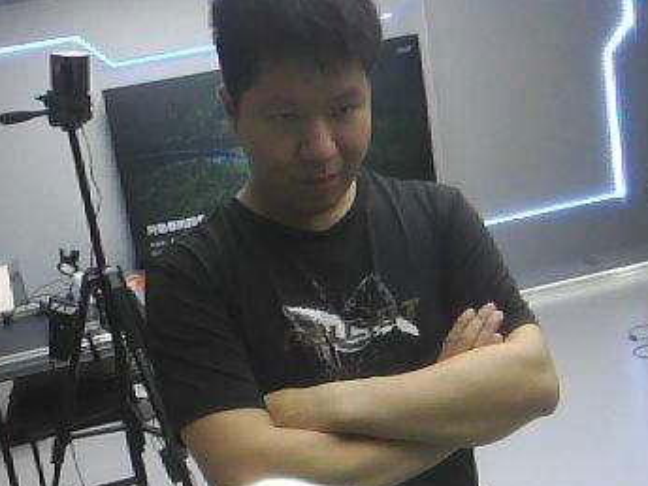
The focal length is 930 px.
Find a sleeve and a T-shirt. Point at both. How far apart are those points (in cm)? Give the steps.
Sleeve: pixel (198, 351), depth ≈ 91.8 cm
T-shirt: pixel (264, 306), depth ≈ 94.1 cm
Offset across the image ≈ 8.0 cm
Depth offset = 94.1 − 91.8 = 2.3 cm
Distance = √(offset across the image² + depth offset²) = √(8.0² + 2.3²) = 8.3 cm
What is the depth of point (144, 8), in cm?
464.9
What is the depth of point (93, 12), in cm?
463.8
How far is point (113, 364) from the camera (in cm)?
240.8
